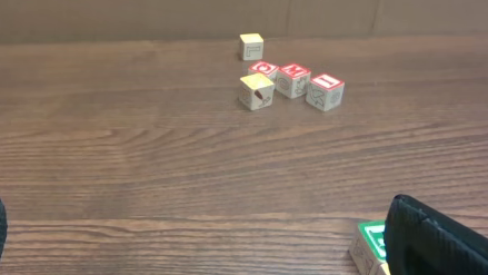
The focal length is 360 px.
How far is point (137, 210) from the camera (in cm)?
30.6
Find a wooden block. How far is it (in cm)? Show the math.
Location: (257, 85)
Edges: (256, 74), (256, 108)
Apparent size = 108 − 74 = 34 px
Real size ≈ 4.1 cm
Depth = focal length × real size ÷ apparent size = 360 × 4.1 ÷ 34 = 43.4 cm
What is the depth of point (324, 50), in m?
0.566
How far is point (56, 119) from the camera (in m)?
0.427
